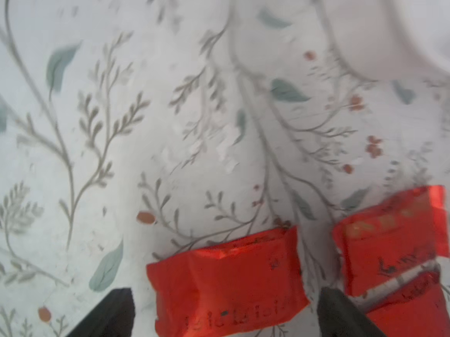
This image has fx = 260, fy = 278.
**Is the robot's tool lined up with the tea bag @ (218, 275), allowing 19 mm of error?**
no

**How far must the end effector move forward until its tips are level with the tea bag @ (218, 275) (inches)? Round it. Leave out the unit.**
2

